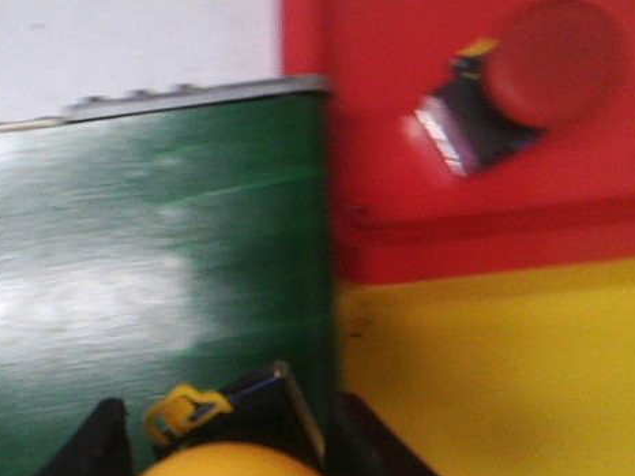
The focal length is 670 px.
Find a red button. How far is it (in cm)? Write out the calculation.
Position in the image: (552, 67)
Edges: (519, 121), (590, 4)
Size in pixels = sqrt((590 - 519)^2 + (121 - 4)^2) = 137 px
Real size ≈ 3.9 cm
Depth = focal length * real size / size in pixels = 670 * 3.9 / 137 = 19.1 cm
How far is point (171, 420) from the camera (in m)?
0.106
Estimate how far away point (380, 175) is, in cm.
27.1
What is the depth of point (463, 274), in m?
0.238
